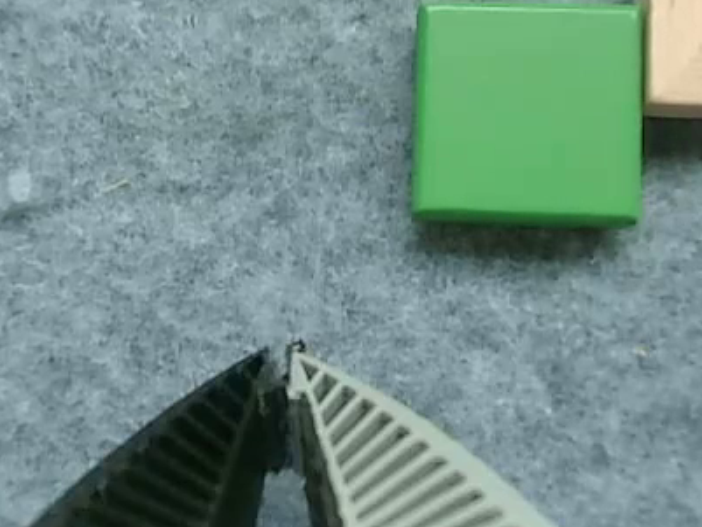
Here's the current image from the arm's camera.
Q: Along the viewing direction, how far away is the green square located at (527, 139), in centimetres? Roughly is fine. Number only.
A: 12
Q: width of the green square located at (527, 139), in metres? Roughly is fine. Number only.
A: 0.03
